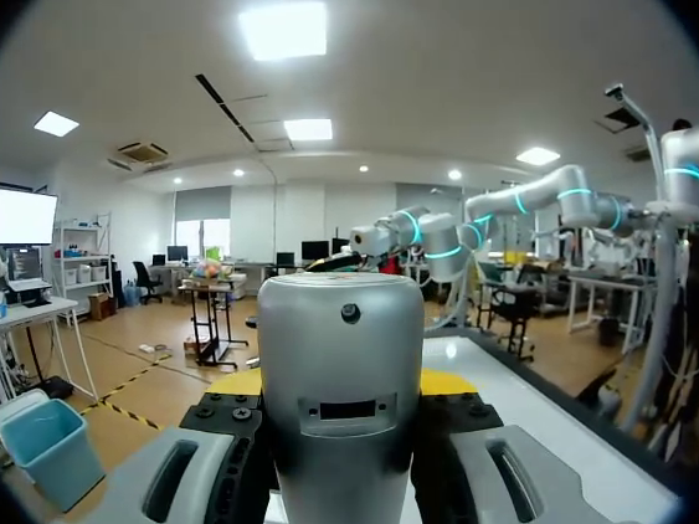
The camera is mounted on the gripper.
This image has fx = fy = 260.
- point x=560, y=328 camera range: 2.6 meters
- camera depth of point x=415, y=108: 2.6 meters
- camera-to-point x=201, y=107 distance: 2.1 meters
- further back: point x=248, y=152 or point x=330, y=369: point x=248, y=152
- distance from camera to point x=185, y=153: 3.3 meters
